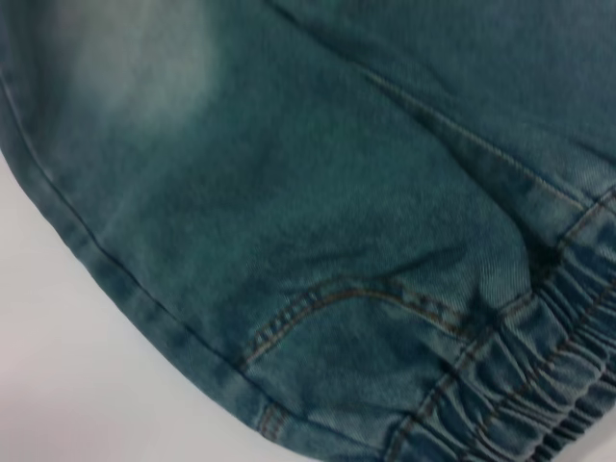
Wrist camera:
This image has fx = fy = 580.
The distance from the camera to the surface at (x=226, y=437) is 10.9 in.
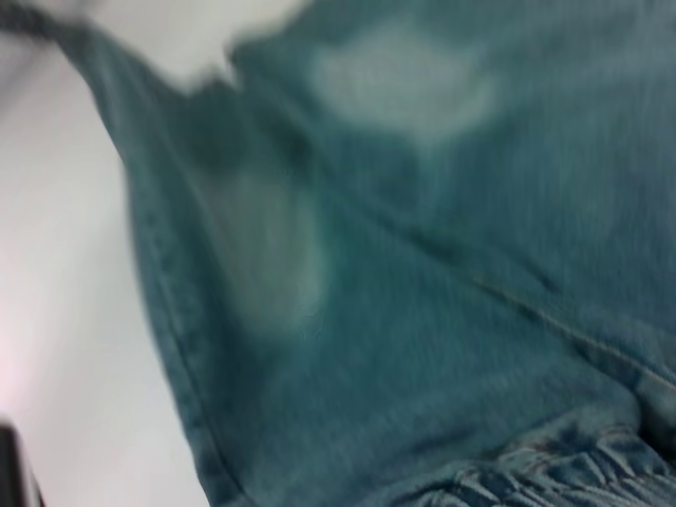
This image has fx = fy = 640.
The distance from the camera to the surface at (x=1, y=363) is 20.4 in.
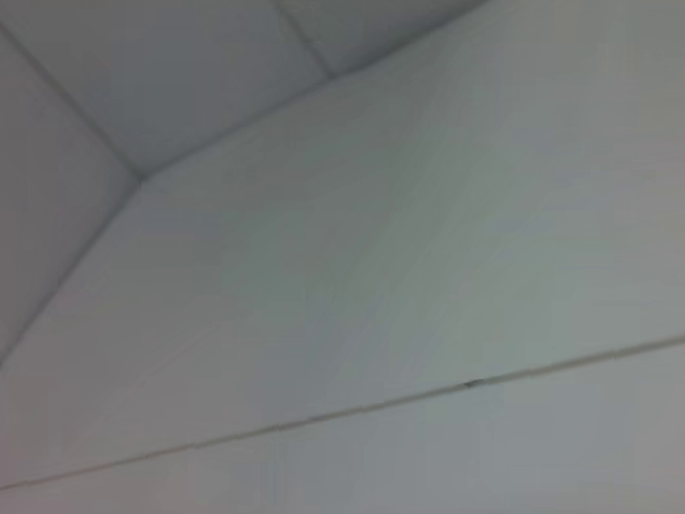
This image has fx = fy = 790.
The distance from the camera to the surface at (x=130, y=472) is 23.2 in.
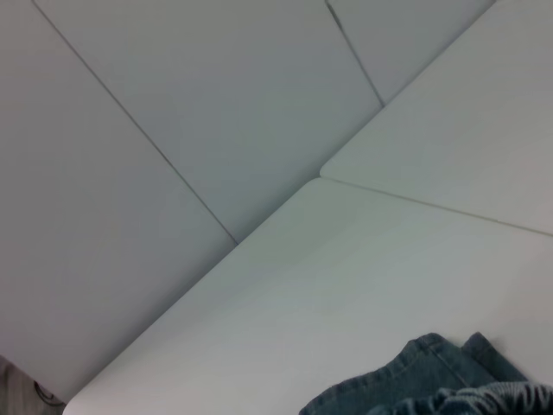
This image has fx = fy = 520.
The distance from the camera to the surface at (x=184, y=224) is 35.5 in.
